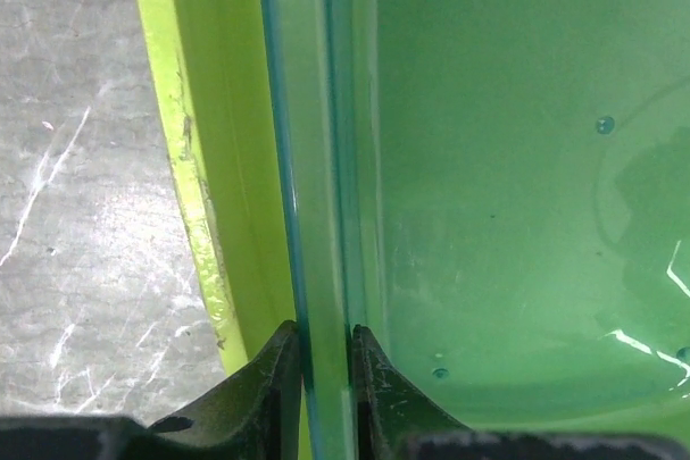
The green tub at (559, 158) sits 13.3 cm from the gripper's fingertips.
